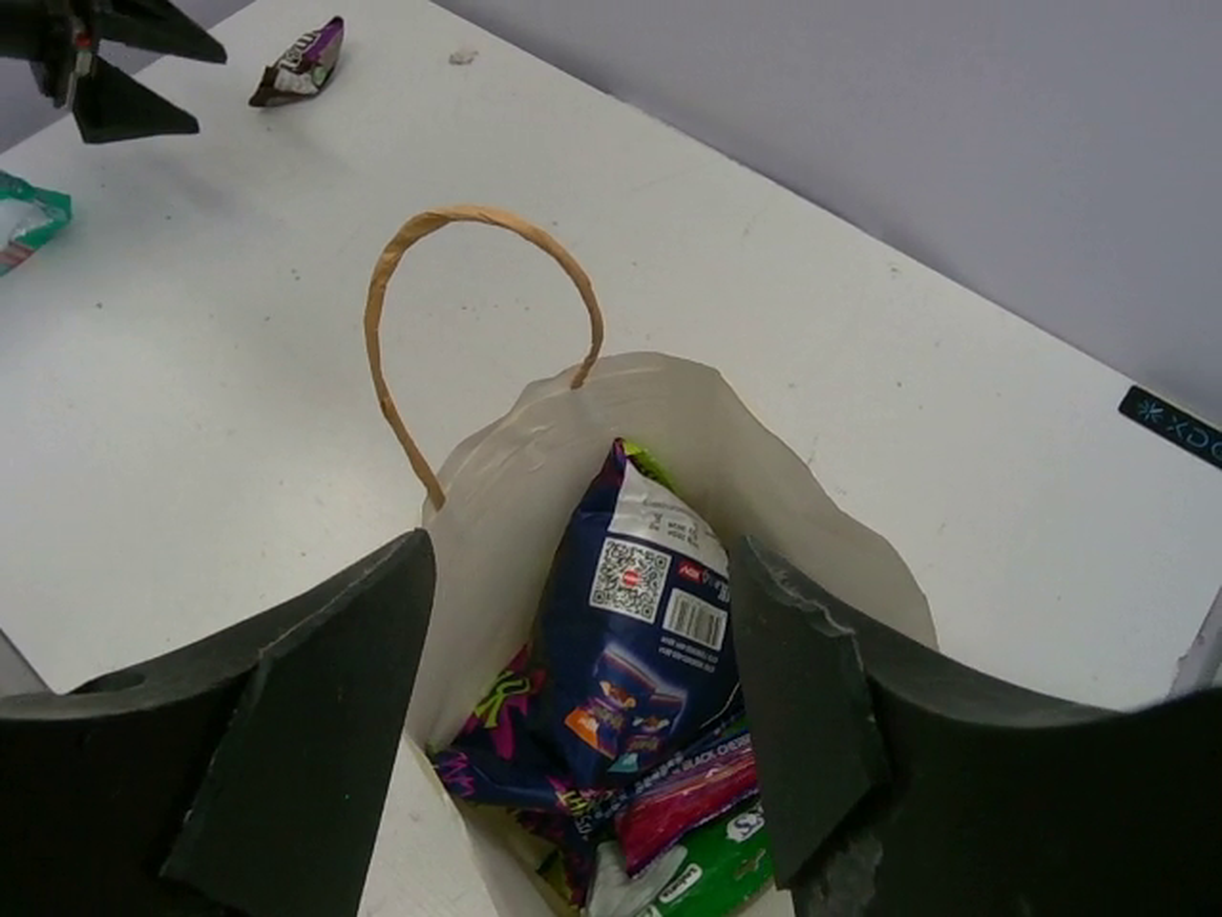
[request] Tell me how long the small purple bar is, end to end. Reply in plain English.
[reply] Around 4.6 in, longest side.
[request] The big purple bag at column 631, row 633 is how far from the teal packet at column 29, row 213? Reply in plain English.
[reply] It comes to 28.2 in.
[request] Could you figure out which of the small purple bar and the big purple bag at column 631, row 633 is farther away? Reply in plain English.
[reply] The small purple bar is deeper.
